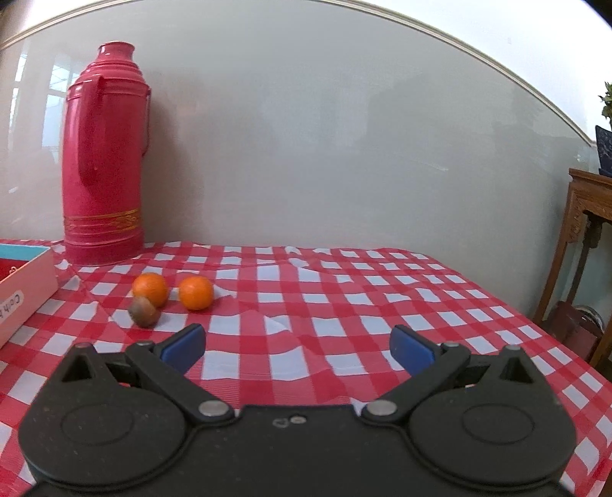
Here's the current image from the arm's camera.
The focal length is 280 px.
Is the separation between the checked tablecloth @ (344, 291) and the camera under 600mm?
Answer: Yes
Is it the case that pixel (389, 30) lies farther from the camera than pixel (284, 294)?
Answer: Yes
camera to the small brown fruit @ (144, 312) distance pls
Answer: 236mm
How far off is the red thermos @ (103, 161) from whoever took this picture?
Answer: 318mm
